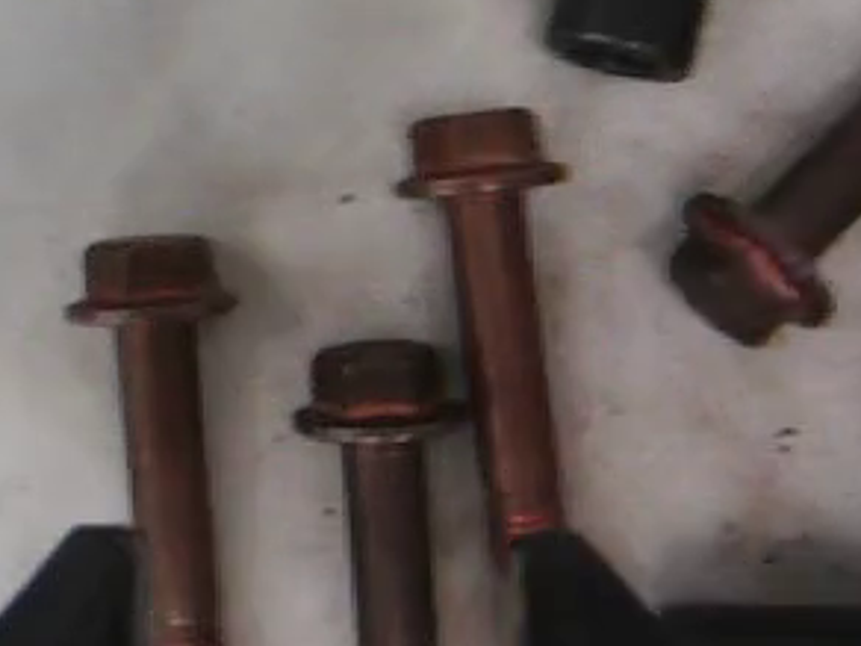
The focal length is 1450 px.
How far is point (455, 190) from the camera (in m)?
0.167
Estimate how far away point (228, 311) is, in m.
0.170
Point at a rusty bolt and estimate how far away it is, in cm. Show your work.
Location: (476, 160)
Edge pixels: (464, 115), (559, 468)
Size in the image = sqrt((559 - 464)**2 + (468 - 115)**2) = 366 px
Physical size ~ 4.3 cm
Distance from the camera = focal length * physical size / size in the image = 1450 * 4.3 / 366 = 17.0 cm
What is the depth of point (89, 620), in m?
0.106
